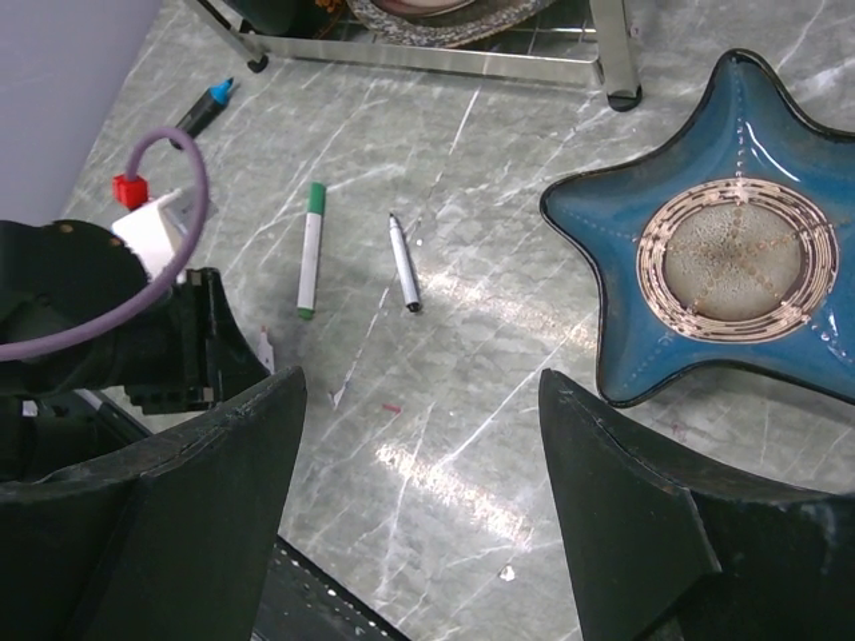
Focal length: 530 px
Tell me the sideways offset of the green cap at <315, 192> relative to the end effector.
a: 10.6 centimetres to the right b: 10.6 centimetres to the left
b

Are my fingertips within 58 centimetres of the tiny red cap at <131, 192>?
a: No b: Yes
b

Forward distance along the approach axis, fingertips to the green cap at <315, 192>?
a: 30.4 centimetres b: 13.8 centimetres
a

Along the approach direction, how far must the gripper still advance to reach the blue star dish at <714, 239>?
a: 16.0 centimetres b: 11.2 centimetres
a

Please report the distance between the fingertips and the white pen at <398, 246>.
a: 59.9 centimetres b: 27.9 centimetres
b

What is the lateral distance, with direction, from the gripper tips to the blue star dish at <714, 239>?
a: 17.2 centimetres to the right b: 17.2 centimetres to the left
a

